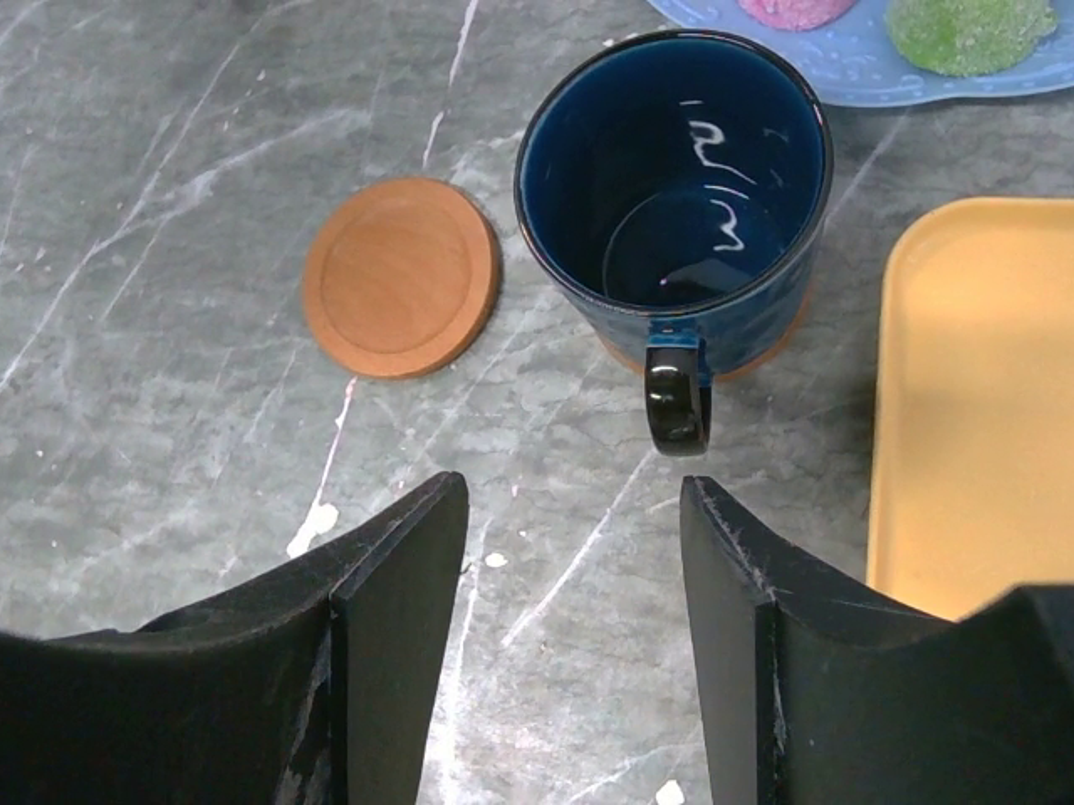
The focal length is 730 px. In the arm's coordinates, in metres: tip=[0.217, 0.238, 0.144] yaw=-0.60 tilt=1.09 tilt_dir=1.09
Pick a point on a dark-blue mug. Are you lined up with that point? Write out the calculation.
Dark-blue mug: at (673, 155)
Spot straight below the gripper: (670, 517)
Gap right in the picture ≈ 0.011 m
Gap up in the picture ≈ 0.126 m
Picture right, in the arm's axes = (cos(yaw), sin(yaw)) = (cos(-0.60), sin(-0.60)) = (0.825, -0.565)
Picture up, in the arm's axes = (-sin(yaw), cos(yaw)) = (0.565, 0.825)
Move = gap right × picture right + gap up × picture up = 0.011 × (0.825, -0.565) + 0.126 × (0.565, 0.825) = (0.080, 0.098) m
New position = tip + move = (0.217, 0.238) + (0.080, 0.098) = (0.297, 0.336) m
Distance to move = √(0.080² + 0.098²) = 0.127 m
Lined up (within 0.02 m)? 0.127 ≥ 0.02, so no
